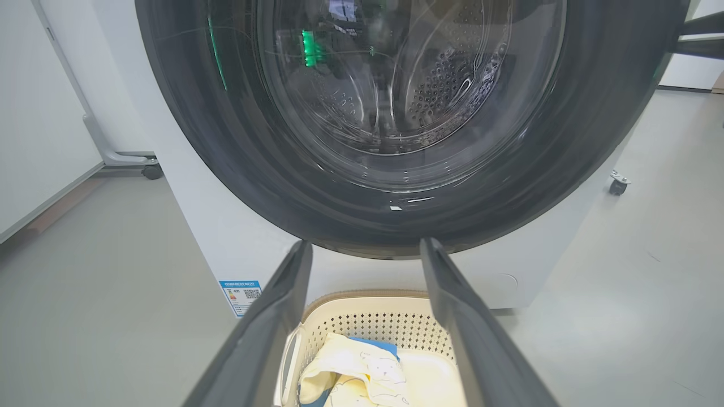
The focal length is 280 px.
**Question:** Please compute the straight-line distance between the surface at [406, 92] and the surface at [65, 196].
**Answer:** 126.8 centimetres

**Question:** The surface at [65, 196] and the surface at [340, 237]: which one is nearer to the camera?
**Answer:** the surface at [340, 237]

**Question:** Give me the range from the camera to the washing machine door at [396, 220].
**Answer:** 36.5 centimetres

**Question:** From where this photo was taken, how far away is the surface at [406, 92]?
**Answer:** 33.9 centimetres

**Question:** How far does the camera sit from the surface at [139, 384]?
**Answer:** 46.6 centimetres

